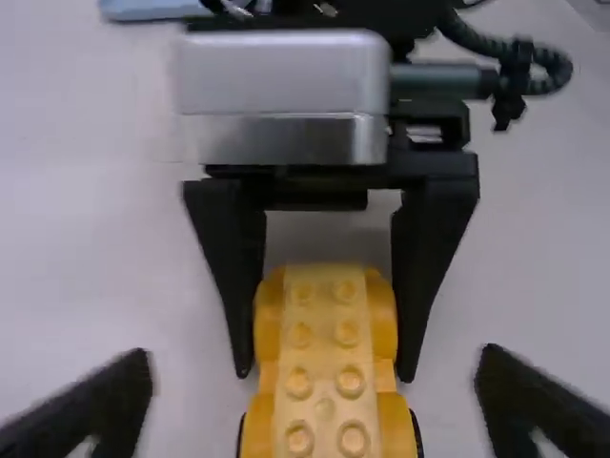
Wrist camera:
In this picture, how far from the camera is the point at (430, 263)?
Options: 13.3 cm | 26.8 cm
13.3 cm
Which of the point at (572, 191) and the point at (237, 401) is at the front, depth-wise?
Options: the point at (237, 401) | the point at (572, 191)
the point at (237, 401)
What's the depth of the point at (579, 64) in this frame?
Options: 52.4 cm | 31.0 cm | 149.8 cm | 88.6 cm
31.0 cm
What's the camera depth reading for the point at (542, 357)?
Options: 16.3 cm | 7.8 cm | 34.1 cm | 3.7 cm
16.3 cm
